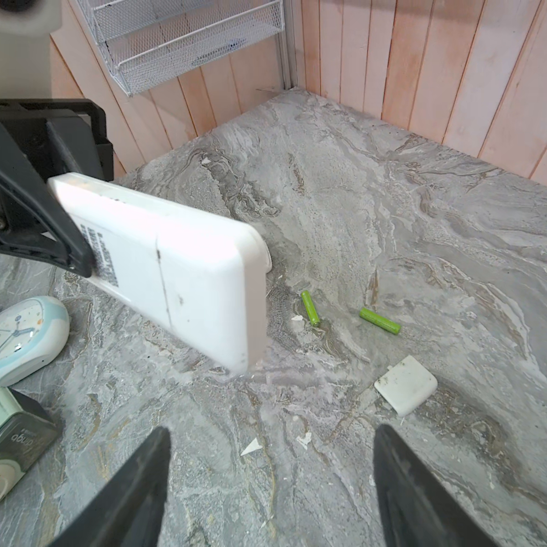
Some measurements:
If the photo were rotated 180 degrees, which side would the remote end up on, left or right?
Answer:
right
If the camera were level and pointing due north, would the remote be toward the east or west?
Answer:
west
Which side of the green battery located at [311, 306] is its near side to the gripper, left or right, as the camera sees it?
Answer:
left
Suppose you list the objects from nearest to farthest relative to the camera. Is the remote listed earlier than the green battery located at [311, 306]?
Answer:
yes
